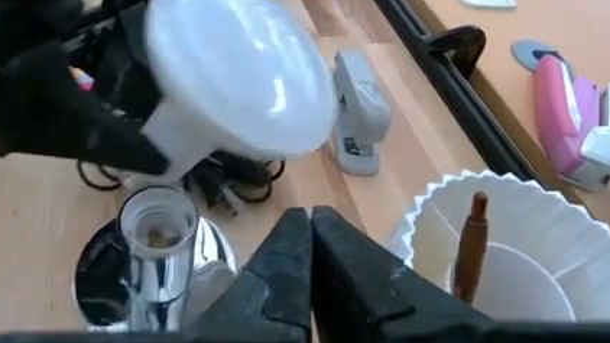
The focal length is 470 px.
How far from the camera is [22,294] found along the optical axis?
10.18 inches

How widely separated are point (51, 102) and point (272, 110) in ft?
0.332

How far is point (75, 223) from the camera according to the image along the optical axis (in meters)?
0.294

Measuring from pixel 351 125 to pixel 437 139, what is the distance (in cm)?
9.1

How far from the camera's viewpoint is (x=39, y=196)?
29.9 centimetres

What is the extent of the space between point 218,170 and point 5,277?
15.2cm

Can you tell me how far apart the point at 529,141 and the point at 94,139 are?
400 millimetres

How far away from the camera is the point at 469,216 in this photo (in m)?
0.215

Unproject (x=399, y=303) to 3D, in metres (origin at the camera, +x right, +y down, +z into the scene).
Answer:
(0.012, 0.017, 0.065)

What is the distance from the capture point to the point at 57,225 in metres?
0.290

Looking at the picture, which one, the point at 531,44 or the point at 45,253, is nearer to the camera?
the point at 45,253

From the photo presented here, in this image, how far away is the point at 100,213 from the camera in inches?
11.92

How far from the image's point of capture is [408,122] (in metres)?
0.433

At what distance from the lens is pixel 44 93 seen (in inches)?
7.73

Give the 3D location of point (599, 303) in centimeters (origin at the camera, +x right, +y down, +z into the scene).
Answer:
(13.3, 5.9, 22.7)

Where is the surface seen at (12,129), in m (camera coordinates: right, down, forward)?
(-0.133, -0.019, 0.201)

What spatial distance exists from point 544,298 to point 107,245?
23.9 centimetres

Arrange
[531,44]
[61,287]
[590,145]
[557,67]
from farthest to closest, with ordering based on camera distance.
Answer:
[531,44], [557,67], [590,145], [61,287]

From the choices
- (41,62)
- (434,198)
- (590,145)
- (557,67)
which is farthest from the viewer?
(557,67)

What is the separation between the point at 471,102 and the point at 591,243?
238 millimetres

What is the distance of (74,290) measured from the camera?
26.7 centimetres

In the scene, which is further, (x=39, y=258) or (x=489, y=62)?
(x=489, y=62)

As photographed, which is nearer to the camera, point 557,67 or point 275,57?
point 275,57
